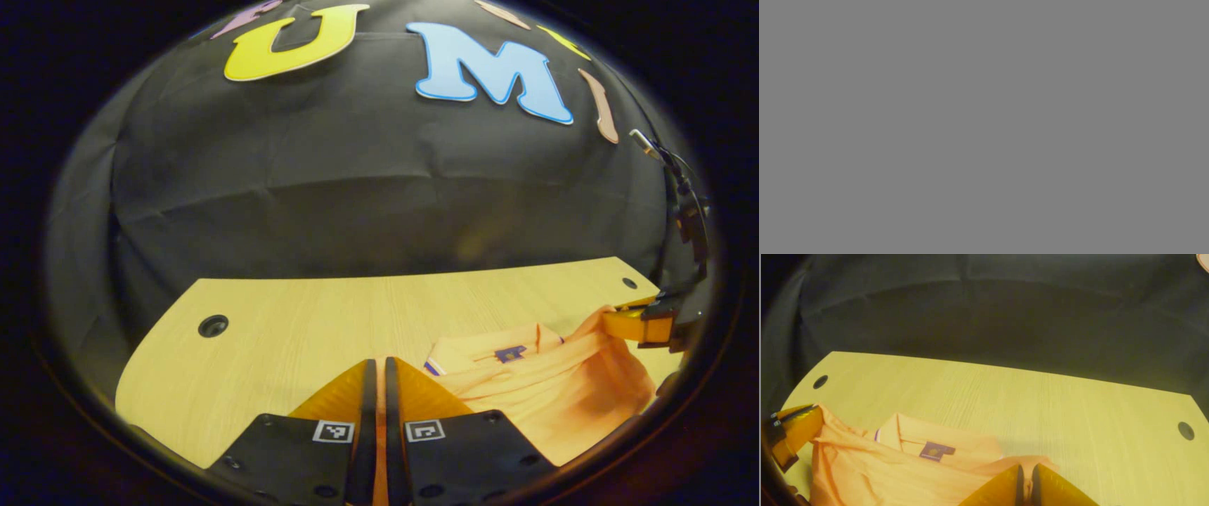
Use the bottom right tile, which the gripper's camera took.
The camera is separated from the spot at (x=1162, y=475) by 12.2 cm.
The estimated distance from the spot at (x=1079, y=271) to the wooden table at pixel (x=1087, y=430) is 29.6 cm.
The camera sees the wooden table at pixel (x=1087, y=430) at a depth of 20.9 cm.
